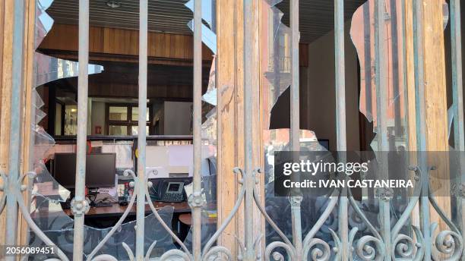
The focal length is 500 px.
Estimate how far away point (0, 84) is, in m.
1.88
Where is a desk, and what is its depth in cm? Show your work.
Position in the image: (121, 209)
Edge pixels: (64, 213), (189, 207)
Span in the image = sqrt((189 - 64)^2 + (213 - 207)^2) = 125 px
True span: about 87.5 cm
Depth = focal length * true span / span in the image = 500 * 87.5 / 125 = 350.0 cm
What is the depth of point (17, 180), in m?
1.75
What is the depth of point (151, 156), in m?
3.98
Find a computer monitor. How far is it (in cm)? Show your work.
Position in the image: (93, 169)
Edge pixels: (53, 169), (115, 170)
Span in the image = sqrt((115 - 53)^2 + (170 - 169)^2) = 62 px
True span: about 46.7 cm
Depth = focal length * true span / span in the image = 500 * 46.7 / 62 = 376.6 cm
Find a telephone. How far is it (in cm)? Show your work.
Position in the image: (170, 191)
Edge pixels: (153, 195), (183, 190)
Span in the image = sqrt((183 - 153)^2 + (195 - 190)^2) = 30 px
True span: about 23.7 cm
Depth = focal length * true span / span in the image = 500 * 23.7 / 30 = 395.0 cm
